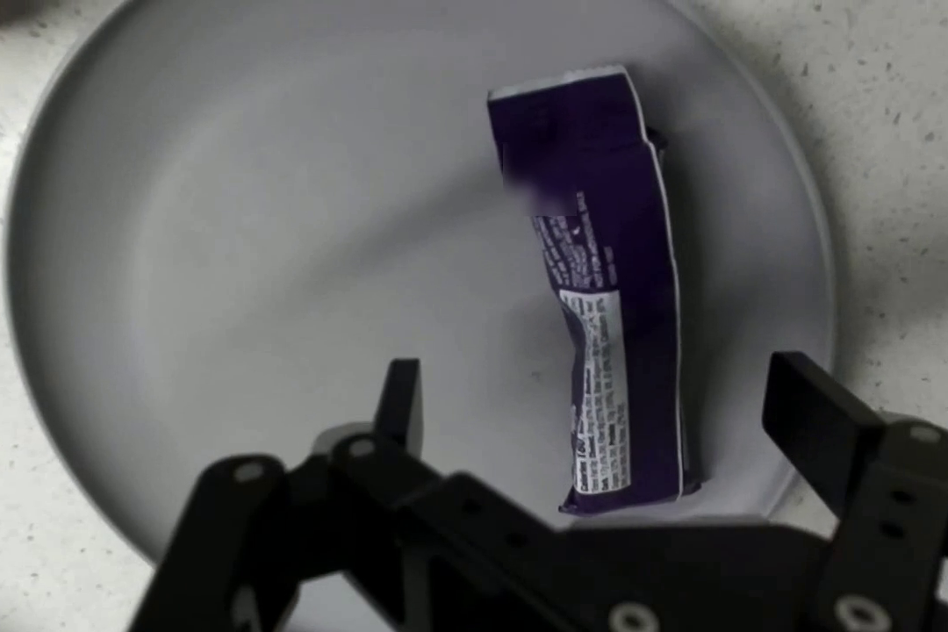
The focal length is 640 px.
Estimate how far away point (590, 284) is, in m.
0.175
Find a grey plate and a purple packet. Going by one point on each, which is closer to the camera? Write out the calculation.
Grey plate: pixel (270, 238), depth: about 21.0 cm
Purple packet: pixel (578, 152), depth: about 16.7 cm
Compare the depths: 16.7 < 21.0
Closer: purple packet
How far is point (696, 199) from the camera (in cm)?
19.5
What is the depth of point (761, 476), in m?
0.217
